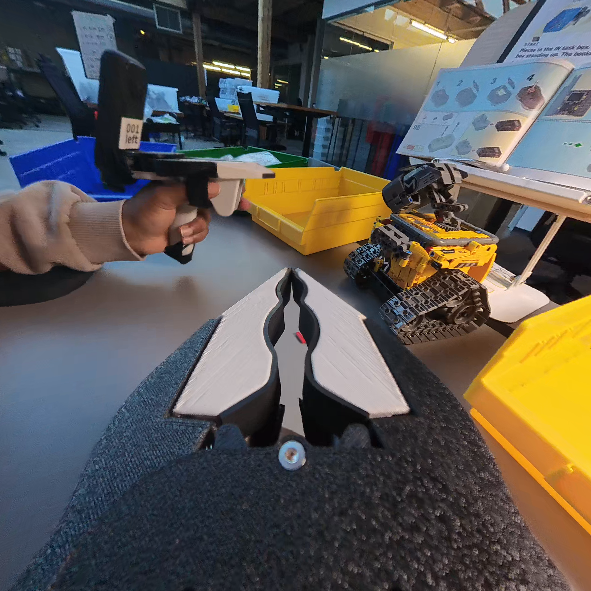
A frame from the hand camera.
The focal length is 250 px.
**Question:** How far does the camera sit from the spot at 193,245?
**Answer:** 33 centimetres.

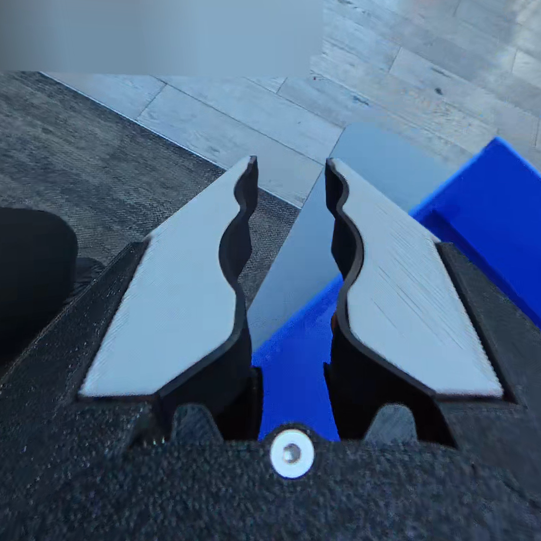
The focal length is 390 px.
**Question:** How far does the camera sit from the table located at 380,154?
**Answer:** 38 centimetres.

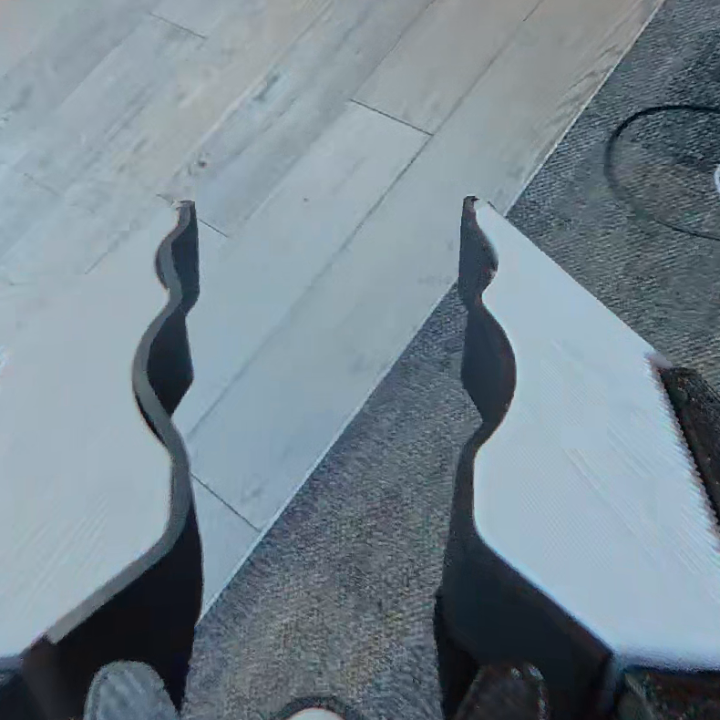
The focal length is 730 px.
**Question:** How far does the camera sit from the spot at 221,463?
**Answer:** 97 centimetres.

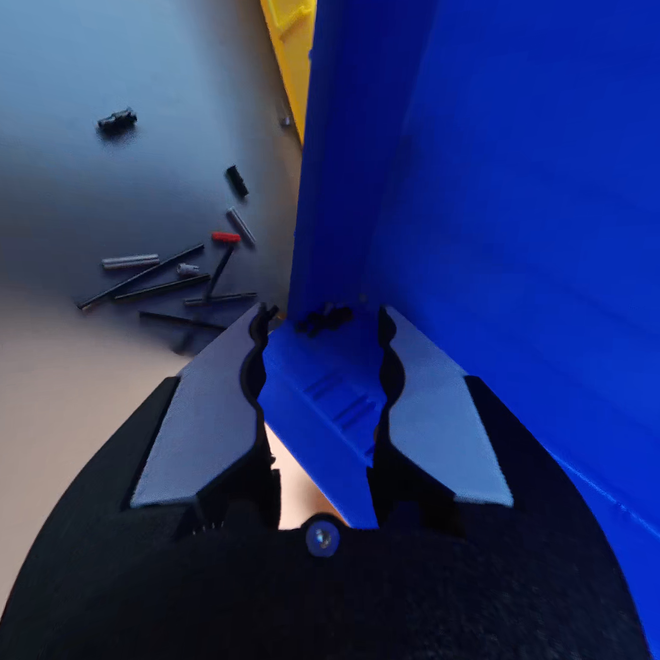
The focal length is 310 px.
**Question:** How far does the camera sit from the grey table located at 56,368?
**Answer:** 13 centimetres.

